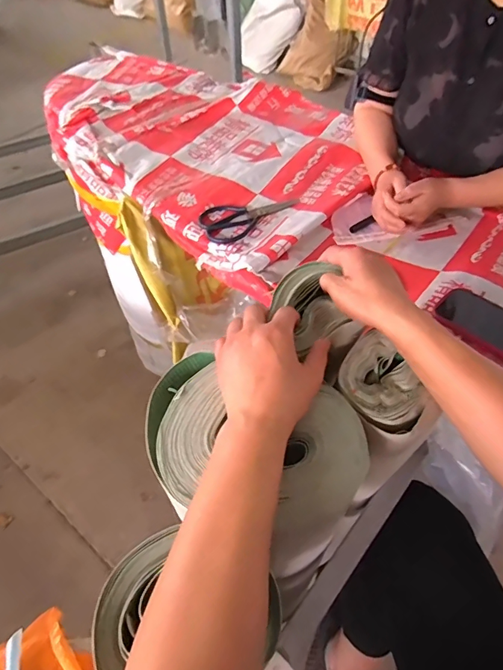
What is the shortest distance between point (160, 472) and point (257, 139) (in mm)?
861

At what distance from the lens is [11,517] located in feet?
4.832

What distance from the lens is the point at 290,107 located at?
1093mm

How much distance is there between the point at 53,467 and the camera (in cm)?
165.7

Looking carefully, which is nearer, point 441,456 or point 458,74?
point 441,456

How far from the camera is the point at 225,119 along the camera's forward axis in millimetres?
1068

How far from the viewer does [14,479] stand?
155.0 centimetres

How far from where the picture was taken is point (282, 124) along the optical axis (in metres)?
1.104

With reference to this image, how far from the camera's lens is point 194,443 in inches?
14.64

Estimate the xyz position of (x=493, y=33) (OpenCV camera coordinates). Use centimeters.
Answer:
(41.2, -50.7, 76.4)

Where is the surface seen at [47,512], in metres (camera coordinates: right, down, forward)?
(-0.697, 0.610, 1.466)

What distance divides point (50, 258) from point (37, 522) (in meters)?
1.330

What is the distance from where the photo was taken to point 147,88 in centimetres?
111.3

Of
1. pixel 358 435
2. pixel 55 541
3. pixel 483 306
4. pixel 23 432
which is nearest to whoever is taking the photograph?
pixel 358 435

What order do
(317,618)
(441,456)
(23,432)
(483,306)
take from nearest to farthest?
(317,618)
(441,456)
(483,306)
(23,432)

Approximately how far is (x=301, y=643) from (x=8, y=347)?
185.9 cm

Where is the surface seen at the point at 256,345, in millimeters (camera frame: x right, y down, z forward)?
(5, 10, 370)

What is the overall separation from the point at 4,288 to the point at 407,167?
1.899m

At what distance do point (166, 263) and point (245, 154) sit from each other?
291 mm

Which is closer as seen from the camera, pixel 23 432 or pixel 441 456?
pixel 441 456

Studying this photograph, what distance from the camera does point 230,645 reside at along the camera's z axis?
24.5 cm

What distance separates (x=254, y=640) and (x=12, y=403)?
174.6 centimetres

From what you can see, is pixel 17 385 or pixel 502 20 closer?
pixel 502 20
